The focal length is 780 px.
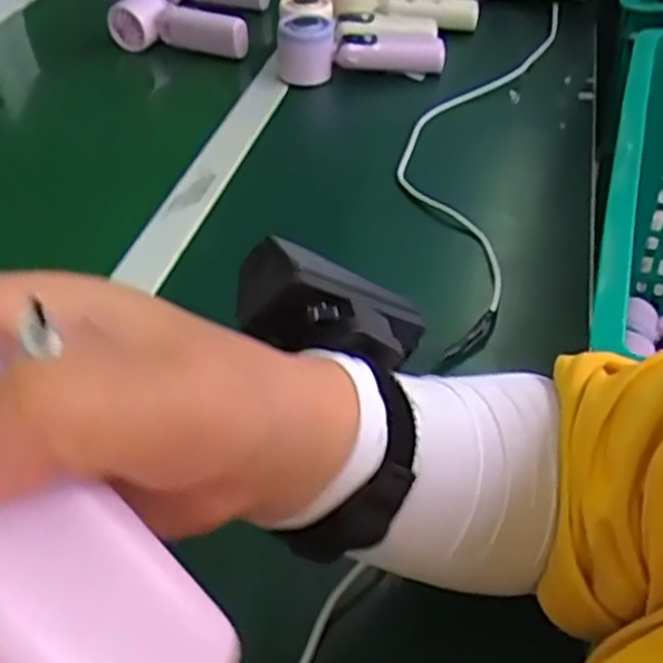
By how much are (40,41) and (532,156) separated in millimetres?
846

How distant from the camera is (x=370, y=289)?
0.279 metres

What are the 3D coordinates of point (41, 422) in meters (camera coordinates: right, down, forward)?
(-0.052, 0.016, 0.137)

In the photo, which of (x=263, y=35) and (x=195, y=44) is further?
(x=263, y=35)

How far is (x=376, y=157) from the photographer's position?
2.668 ft

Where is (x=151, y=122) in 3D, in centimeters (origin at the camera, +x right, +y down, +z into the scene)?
(-24.1, -28.0, 102.6)

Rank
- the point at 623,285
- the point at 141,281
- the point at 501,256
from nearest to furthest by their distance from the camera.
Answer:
1. the point at 623,285
2. the point at 501,256
3. the point at 141,281

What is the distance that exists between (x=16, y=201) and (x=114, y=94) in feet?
0.667

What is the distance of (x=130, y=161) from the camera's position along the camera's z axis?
1079mm

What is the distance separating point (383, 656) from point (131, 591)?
300 millimetres

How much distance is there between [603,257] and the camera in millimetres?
471

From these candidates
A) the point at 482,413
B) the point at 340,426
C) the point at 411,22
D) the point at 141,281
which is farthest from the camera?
the point at 411,22

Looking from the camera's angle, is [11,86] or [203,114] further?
[11,86]

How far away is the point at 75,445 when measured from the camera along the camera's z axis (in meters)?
0.143

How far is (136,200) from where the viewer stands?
109.6 centimetres

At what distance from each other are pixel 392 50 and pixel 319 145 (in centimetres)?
12.0

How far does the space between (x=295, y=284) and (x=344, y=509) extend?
7.3 cm

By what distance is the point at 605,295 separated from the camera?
46.0 cm

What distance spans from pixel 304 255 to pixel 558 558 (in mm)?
155

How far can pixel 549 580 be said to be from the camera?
12.31 inches

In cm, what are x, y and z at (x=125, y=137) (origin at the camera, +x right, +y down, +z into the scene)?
(-28.9, -27.1, 107.7)

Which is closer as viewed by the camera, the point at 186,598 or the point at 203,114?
the point at 186,598

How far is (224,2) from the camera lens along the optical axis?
1.012 meters
